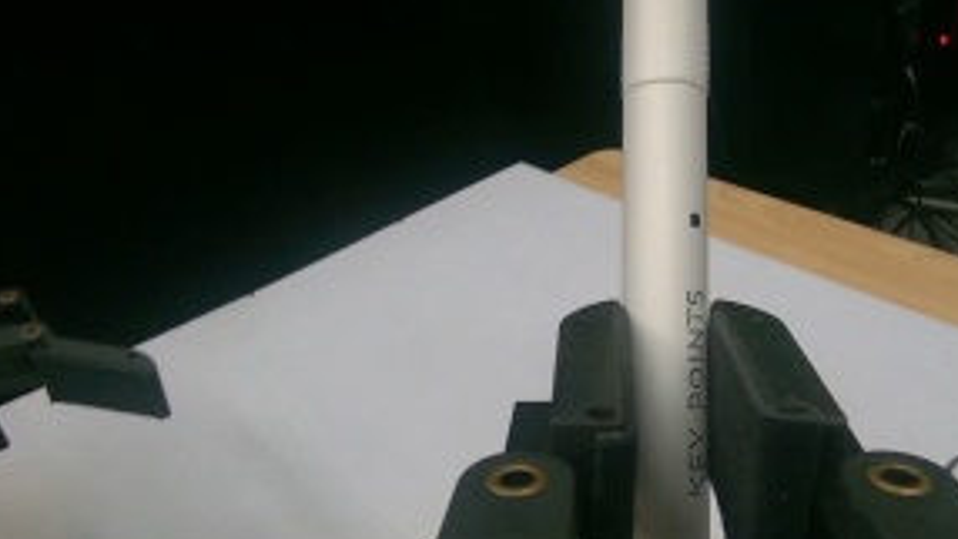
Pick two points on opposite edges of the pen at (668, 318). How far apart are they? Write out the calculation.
Physical size ≈ 1.1 cm
Opposite edges: (628, 318), (708, 318)
Apparent size = 708 − 628 = 80 px
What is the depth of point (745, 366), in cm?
8.3
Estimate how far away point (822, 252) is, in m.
0.50
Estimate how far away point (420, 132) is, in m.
1.06
